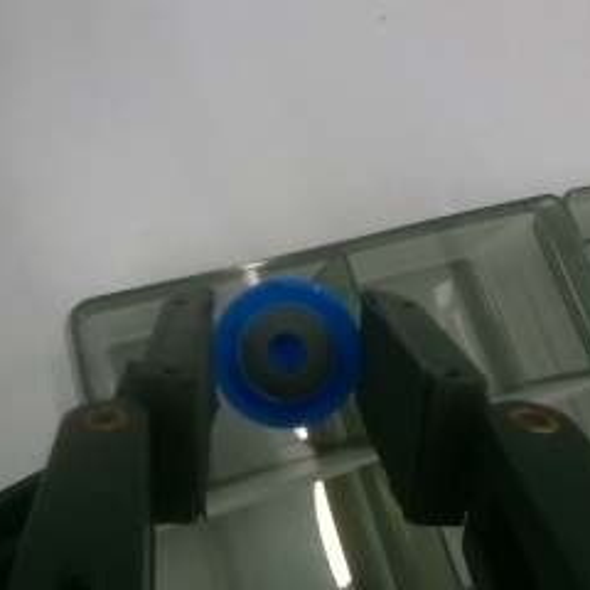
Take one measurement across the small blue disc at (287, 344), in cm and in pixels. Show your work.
Physical size ≈ 2.4 cm
Edges: (287, 279), (287, 426)
Size in the image = 426 − 279 = 147 px
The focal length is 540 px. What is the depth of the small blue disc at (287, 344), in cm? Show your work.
Depth = focal length × physical size ÷ size in the image = 540 × 2.4 ÷ 147 = 8.8 cm
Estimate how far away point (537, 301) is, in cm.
16.1
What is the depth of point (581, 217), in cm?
16.3
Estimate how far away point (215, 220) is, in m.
0.171
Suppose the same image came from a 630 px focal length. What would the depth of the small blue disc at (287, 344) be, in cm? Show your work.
Depth = focal length × physical size ÷ size in the image = 630 × 2.4 ÷ 147 = 10.3 cm
